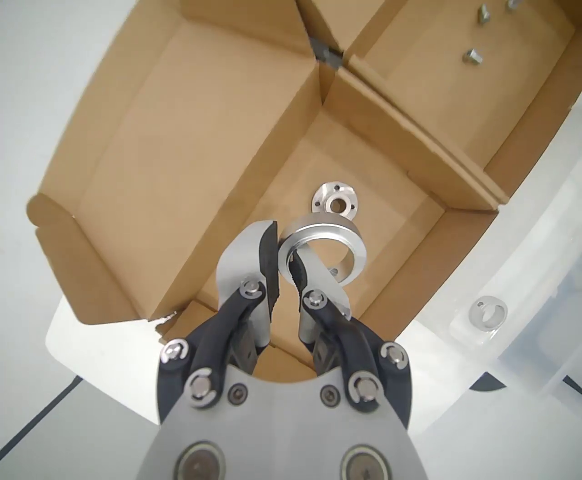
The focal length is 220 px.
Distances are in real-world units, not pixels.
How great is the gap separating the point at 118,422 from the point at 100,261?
509 millimetres

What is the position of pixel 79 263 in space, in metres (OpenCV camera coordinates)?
(-0.239, 0.024, 0.242)

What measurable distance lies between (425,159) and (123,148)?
341 millimetres

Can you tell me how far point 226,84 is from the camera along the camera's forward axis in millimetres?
204

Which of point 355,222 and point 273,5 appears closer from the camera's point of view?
point 273,5

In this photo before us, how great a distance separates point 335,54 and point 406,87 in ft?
0.376

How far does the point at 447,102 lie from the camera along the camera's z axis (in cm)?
24.6

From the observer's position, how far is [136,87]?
0.264 m

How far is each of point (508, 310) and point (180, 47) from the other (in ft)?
1.861

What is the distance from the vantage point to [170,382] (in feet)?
0.207

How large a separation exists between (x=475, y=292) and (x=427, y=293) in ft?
0.432

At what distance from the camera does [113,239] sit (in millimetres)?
257

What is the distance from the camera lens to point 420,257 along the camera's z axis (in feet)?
0.875

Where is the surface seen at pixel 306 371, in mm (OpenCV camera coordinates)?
(31, 175, 293)

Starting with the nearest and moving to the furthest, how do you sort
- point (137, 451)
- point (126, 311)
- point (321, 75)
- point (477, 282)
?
point (321, 75)
point (126, 311)
point (477, 282)
point (137, 451)

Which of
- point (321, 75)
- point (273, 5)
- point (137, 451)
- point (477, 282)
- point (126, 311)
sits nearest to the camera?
point (273, 5)

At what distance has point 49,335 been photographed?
0.310m

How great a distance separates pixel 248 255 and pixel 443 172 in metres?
0.227

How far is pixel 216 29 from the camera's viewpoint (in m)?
0.228

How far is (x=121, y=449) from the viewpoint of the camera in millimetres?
451

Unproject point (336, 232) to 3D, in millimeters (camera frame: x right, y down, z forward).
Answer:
(28, -6, 117)

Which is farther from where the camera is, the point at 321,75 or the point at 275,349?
the point at 275,349

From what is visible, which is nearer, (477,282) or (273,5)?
(273,5)
